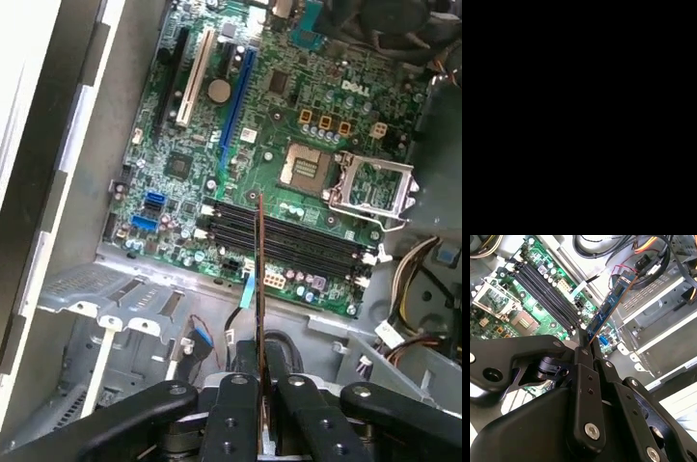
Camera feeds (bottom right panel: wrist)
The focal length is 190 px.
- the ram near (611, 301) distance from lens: 143 mm.
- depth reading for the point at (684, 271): 182 mm.
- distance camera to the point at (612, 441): 72 mm.
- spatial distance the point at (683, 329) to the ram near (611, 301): 190 mm.
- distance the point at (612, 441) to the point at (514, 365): 54 mm.
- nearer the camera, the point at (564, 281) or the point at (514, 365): The point at (514, 365).
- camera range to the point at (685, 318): 202 mm.
